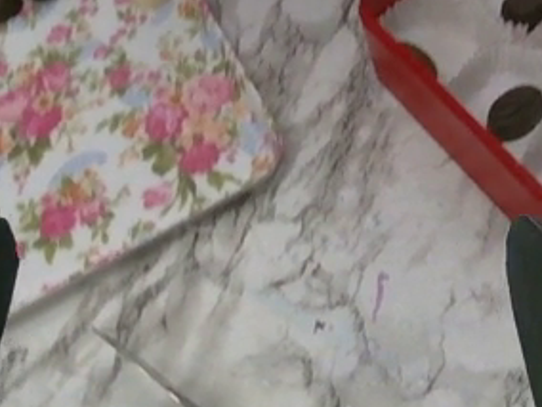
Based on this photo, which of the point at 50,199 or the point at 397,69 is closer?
the point at 397,69

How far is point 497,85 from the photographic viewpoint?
459mm

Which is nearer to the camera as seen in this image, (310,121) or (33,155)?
(310,121)

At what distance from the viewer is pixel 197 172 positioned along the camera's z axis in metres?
0.487

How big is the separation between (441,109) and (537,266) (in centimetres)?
29.3

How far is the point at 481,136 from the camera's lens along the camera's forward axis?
1.268 feet

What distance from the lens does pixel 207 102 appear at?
0.514 metres

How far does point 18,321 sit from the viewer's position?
1.546 feet

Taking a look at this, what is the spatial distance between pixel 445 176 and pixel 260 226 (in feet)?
0.343

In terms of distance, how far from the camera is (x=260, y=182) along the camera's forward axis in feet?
1.531

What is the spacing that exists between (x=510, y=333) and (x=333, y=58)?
0.670ft

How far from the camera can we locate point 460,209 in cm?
43.1

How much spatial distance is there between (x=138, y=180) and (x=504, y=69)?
0.223 m

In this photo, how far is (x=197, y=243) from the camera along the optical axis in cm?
46.6

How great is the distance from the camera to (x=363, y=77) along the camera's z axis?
49.4cm

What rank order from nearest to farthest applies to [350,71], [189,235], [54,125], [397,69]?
1. [397,69]
2. [189,235]
3. [350,71]
4. [54,125]

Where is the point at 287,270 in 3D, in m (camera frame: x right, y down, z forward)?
(0.009, 0.034, 0.442)

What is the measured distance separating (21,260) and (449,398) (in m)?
0.255

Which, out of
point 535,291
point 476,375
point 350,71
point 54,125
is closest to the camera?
point 535,291

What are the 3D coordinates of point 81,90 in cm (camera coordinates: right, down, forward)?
(-12.5, -7.5, 54.7)

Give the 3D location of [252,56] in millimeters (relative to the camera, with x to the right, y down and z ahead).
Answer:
(-11, -95, 528)

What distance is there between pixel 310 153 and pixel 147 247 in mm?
106

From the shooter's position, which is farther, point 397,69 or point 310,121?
point 310,121
